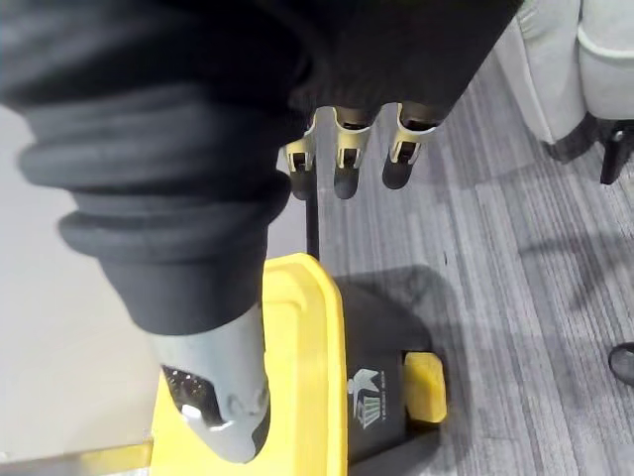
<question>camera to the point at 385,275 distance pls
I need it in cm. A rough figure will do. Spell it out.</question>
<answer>seventy-two centimetres</answer>
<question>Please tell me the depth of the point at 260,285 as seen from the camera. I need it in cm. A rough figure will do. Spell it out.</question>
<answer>six centimetres</answer>
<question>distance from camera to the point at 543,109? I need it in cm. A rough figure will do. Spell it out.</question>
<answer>thirty-six centimetres</answer>
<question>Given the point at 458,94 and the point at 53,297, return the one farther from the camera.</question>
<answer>the point at 53,297</answer>
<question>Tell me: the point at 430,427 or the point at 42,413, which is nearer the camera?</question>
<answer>the point at 42,413</answer>
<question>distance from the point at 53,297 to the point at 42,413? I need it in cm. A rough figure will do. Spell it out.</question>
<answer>fourteen centimetres</answer>
